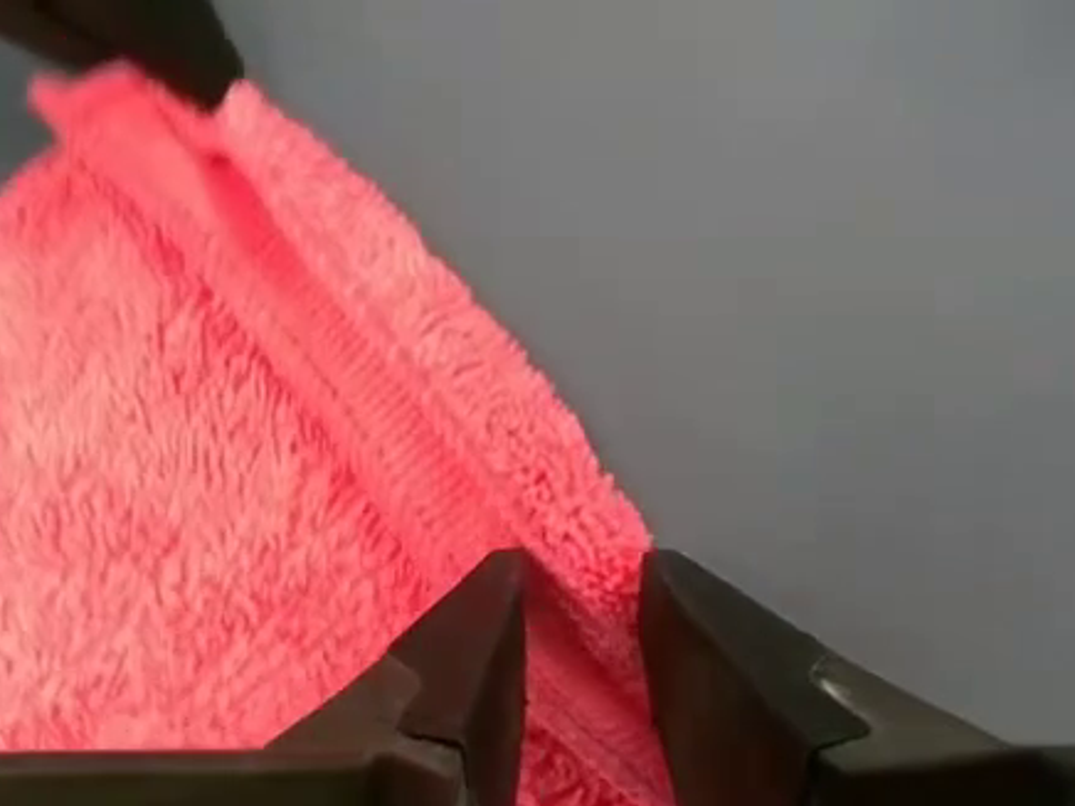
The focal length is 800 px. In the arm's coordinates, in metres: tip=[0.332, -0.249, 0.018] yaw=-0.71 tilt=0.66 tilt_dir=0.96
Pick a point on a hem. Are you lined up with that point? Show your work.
Hem: pixel (449, 469)
Where the gripper would land if lowered vertically: (581, 595)
Error right in the picture ≈ -0.019 m
Error up in the picture ≈ 0.019 m
Picture right, in the arm's axes = (cos(yaw), sin(yaw)) = (cos(-0.71), sin(-0.71)) = (0.758, -0.652)
Picture up, in the arm's axes = (-sin(yaw), cos(yaw)) = (0.652, 0.758)
Move = error right · picture right + error up · picture up = -0.019 · (0.758, -0.652) + 0.019 · (0.652, 0.758) = (-0.002, 0.027) m
Goal = tip + move = (0.332, -0.249) + (-0.002, 0.027) = (0.330, -0.222) m
Length of the move = √((-0.002)² + 0.027²) = 0.027 m
Lined up (within 0.02 m)? 0.027 ≥ 0.02, so no
